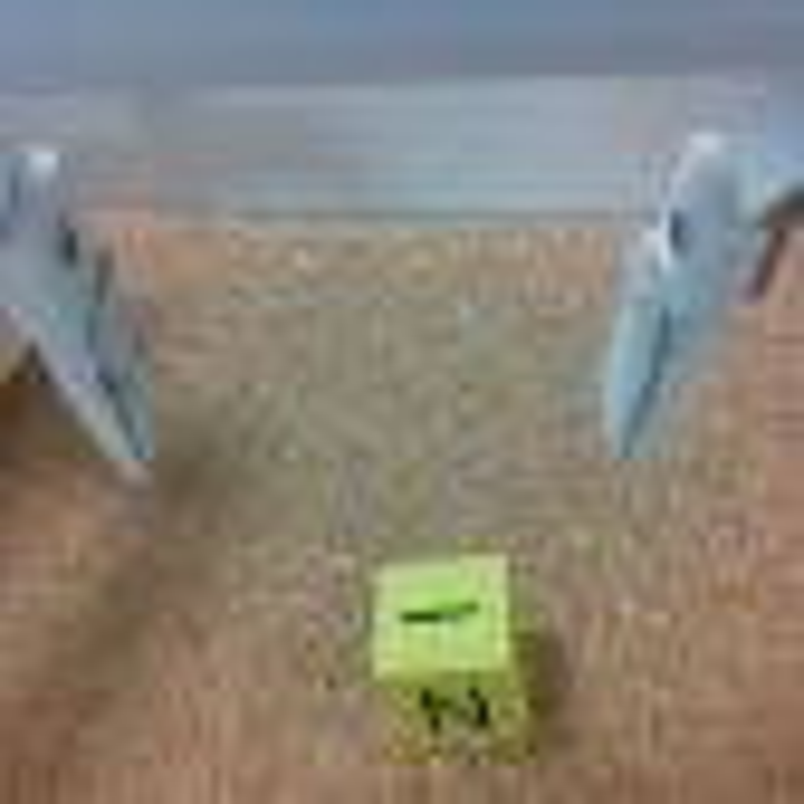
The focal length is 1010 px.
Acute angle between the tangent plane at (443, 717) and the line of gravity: 2°
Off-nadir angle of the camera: 48°
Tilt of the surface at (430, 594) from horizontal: 4°
